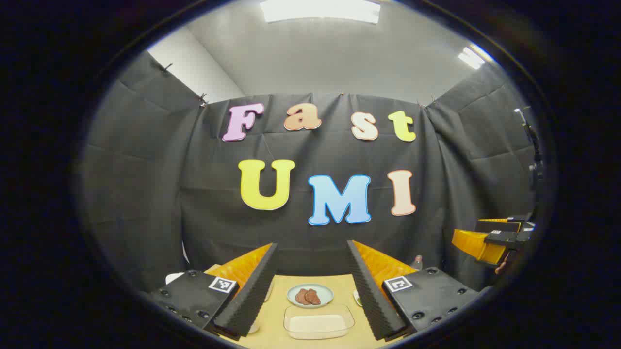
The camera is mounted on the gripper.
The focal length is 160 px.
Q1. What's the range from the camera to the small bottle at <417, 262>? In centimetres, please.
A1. Approximately 47.6 cm.

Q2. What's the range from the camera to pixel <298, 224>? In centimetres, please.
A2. Approximately 86.4 cm.

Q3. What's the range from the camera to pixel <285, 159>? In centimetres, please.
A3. Approximately 94.2 cm.

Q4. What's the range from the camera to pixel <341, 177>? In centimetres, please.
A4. Approximately 90.9 cm.

